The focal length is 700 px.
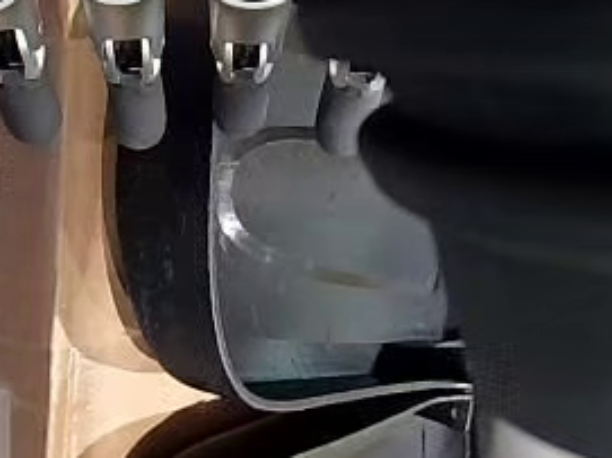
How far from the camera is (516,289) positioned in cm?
6.2

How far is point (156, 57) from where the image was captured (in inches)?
6.27

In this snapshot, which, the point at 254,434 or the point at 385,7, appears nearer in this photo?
the point at 385,7

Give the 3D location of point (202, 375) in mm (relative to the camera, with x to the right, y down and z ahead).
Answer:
(-33, 47, 222)

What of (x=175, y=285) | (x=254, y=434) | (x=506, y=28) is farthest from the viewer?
(x=254, y=434)

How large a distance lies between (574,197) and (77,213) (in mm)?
184

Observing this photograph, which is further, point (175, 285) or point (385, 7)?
point (175, 285)

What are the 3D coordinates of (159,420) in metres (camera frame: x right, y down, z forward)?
(-0.051, 0.067, 0.239)

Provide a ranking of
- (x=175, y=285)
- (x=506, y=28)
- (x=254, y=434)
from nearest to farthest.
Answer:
(x=506, y=28) < (x=175, y=285) < (x=254, y=434)

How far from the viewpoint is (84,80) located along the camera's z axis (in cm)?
21.9

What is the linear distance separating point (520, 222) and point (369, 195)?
27.8 centimetres

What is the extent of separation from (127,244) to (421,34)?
172 mm

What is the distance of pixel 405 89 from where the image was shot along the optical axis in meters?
0.064

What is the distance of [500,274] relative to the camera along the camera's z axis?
0.063 meters

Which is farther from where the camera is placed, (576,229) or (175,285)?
(175,285)

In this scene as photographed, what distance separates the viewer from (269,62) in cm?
16.5

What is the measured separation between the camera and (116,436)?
22.6cm

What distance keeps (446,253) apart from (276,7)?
9.3 centimetres

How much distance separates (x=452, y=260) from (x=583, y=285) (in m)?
0.012

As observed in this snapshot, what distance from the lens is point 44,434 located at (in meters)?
0.209

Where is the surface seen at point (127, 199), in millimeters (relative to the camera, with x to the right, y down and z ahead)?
(-56, -9, 216)

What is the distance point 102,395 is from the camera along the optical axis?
8.72 inches

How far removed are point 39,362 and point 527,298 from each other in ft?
0.611
